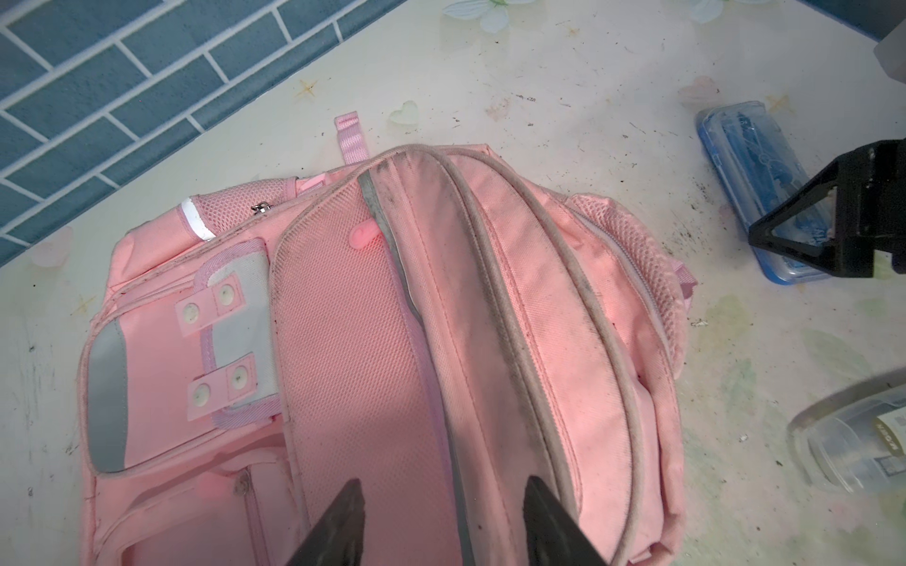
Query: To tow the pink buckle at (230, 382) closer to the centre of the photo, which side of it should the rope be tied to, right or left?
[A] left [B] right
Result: [B]
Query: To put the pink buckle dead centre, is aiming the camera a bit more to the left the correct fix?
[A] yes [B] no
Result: [A]
